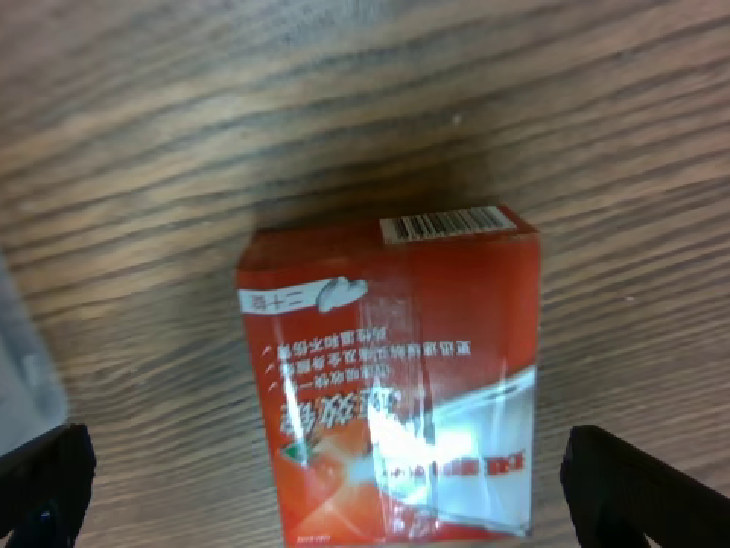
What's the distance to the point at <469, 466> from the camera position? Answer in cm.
Depth: 13.1 centimeters.
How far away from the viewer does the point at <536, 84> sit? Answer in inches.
It's roughly 5.2 inches from the lens.
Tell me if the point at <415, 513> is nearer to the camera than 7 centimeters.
no
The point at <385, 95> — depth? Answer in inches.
About 5.2 inches.
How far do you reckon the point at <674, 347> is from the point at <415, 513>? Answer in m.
Roughly 0.093 meters in a straight line.
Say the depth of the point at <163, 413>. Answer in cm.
I'd estimate 15.8 centimeters.
